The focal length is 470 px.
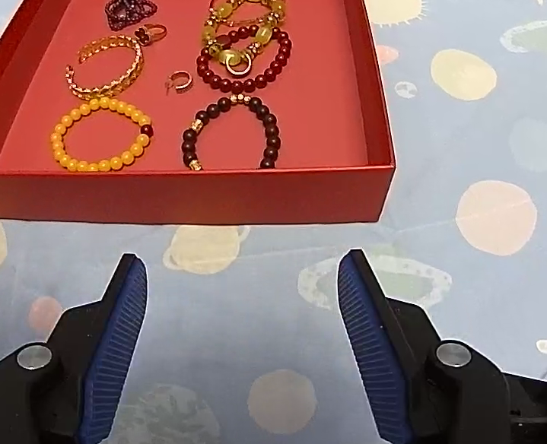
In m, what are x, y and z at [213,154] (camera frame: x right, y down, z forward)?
(-0.034, -0.038, 0.266)

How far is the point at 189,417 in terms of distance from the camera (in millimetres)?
200

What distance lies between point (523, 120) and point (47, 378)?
0.287 meters

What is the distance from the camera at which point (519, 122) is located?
0.262 metres

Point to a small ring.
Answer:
(179, 81)

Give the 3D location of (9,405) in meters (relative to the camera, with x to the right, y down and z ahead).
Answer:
(-0.042, 0.032, 0.065)

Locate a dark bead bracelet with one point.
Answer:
(230, 133)

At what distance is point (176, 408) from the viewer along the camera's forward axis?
7.95 inches

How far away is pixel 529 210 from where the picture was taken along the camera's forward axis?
9.24 inches

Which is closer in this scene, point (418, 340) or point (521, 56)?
point (418, 340)

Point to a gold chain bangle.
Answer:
(105, 67)

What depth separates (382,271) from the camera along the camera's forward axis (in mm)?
227

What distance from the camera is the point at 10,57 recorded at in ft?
0.909

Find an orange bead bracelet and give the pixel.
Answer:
[100,135]

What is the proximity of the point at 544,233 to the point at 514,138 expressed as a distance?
0.064 meters

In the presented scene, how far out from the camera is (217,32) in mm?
318

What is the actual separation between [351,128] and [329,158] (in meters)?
0.025

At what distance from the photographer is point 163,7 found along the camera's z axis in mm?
337

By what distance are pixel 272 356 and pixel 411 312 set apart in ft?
0.411

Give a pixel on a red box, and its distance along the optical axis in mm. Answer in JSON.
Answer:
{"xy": [162, 197], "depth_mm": 218}

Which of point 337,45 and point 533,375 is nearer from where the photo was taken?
point 533,375
